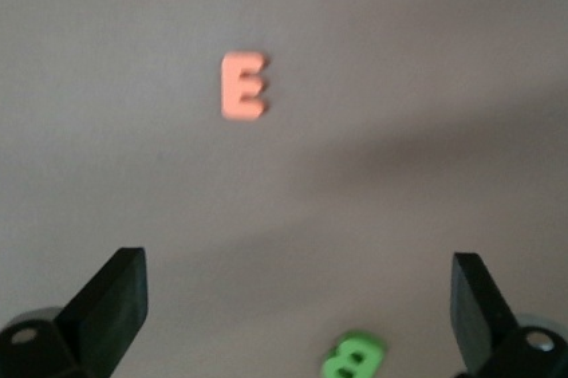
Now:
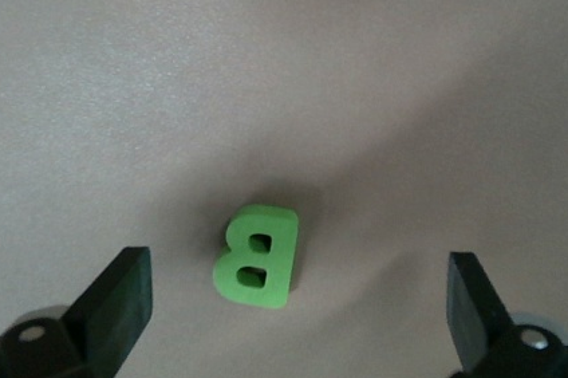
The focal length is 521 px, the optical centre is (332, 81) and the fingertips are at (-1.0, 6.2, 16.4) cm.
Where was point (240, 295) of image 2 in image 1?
out of view
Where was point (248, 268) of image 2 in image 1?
[343, 369]
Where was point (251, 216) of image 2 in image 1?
[352, 342]
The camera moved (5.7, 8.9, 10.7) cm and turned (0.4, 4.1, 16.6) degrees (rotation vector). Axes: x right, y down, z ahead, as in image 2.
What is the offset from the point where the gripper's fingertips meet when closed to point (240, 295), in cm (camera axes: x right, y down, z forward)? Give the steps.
In image 1: out of view, so can't triangulate
Depth ≈ 16.7 cm
Right of the camera = (x − centre x) × depth / focal length = (240 − 332) × 16.7 / 521 = -2.9 cm
Down from the camera = (y − centre y) × depth / focal length = (295 − 81) × 16.7 / 521 = 6.9 cm
Offset = (right, down, depth) − fingertips = (-2.9, 6.9, 16.7) − (-1.0, 6.2, 16.4) = (-1.9, 0.7, 0.3) cm
Between the fingers? yes
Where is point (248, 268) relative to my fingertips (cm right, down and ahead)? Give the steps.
In image 1: (343, 369)
Lens distortion: small
With the camera's turn undone = (343, 369) rotated by (-0.4, -4.1, -16.6) degrees = (389, 363)
Shift in x = 389 − 248 = 141 px
Pixels from centre = 389 − 332 = 57 px
Depth = (focal length × move right − pixels from centre × move ahead) / shift = (521 × 5.7 − 57 × 10.7) / 141 = (2969.7 − 609.9) / 141 = 2359.8 / 141 = 16.7 cm
Right of the camera = (x − centre x) × depth / focal length = (248 − 332) × 16.7 / 521 = -2.7 cm
Down from the camera = (y − centre y) × depth / focal length = (268 − 81) × 16.7 / 521 = 6.0 cm
Offset = (right, down, depth) − fingertips = (-2.7, 6.0, 16.7) − (-1.0, 6.2, 16.4) = (-1.7, -0.2, 0.3) cm
Between the fingers? yes
